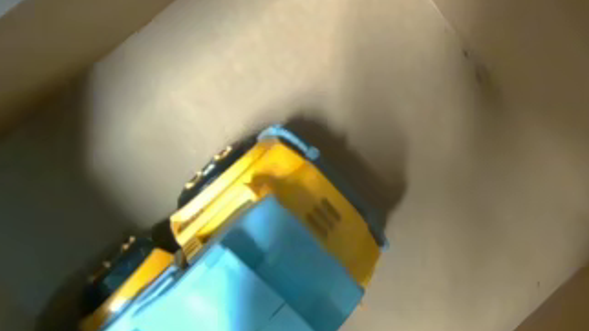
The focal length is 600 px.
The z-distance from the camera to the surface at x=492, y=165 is 0.229 meters.
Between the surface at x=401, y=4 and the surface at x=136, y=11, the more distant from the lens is the surface at x=401, y=4.
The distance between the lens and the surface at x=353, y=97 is 0.219 meters.
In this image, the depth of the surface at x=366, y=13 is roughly 0.219 meters.
